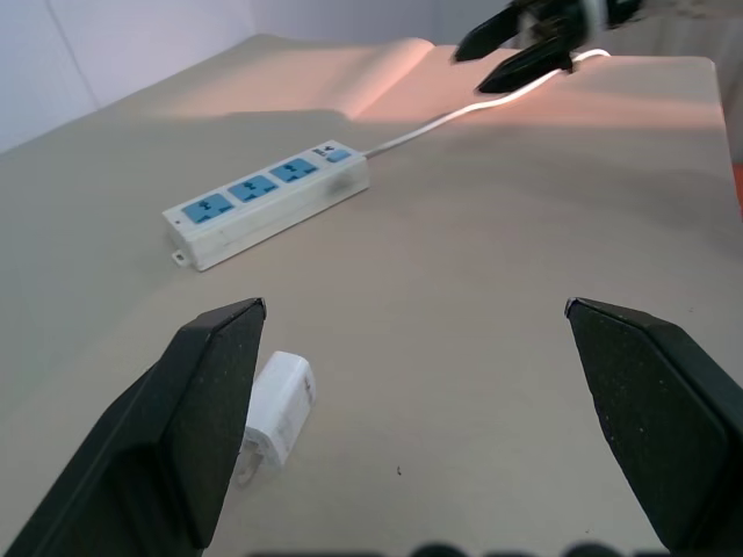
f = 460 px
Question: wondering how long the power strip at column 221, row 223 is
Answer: Probably 17.2 centimetres.

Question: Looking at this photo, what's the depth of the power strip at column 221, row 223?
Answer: Around 34.6 centimetres.

